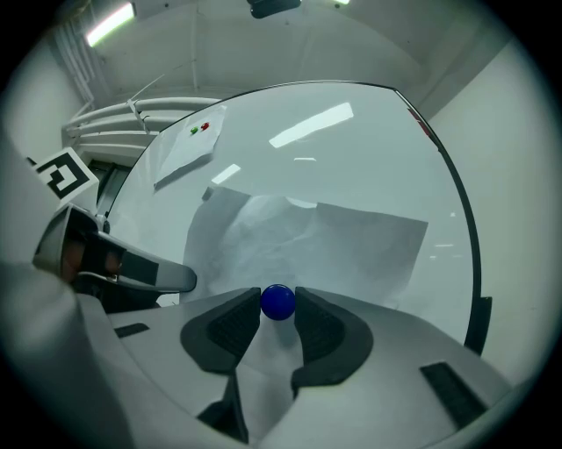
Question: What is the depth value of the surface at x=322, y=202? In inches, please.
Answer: The surface at x=322, y=202 sits about 5.7 in away.

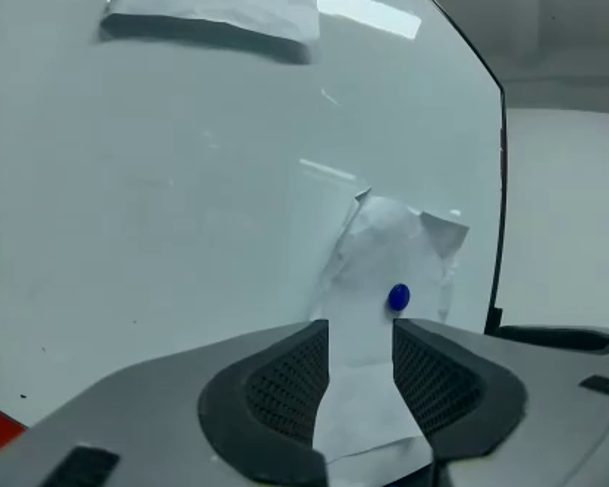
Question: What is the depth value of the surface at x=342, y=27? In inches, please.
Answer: The surface at x=342, y=27 sits about 7.2 in away.

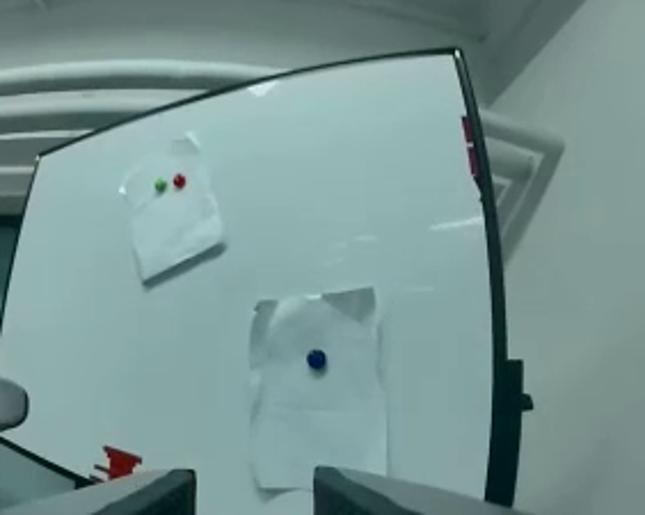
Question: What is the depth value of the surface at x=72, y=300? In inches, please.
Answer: The surface at x=72, y=300 sits about 26.0 in away.

